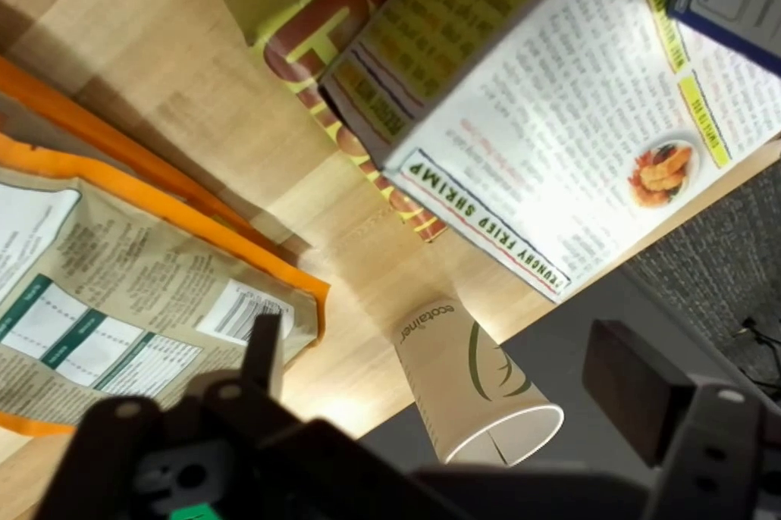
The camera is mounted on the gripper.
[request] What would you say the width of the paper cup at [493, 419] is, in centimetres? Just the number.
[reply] 7.3
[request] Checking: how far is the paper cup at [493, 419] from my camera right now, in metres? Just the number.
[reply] 0.337
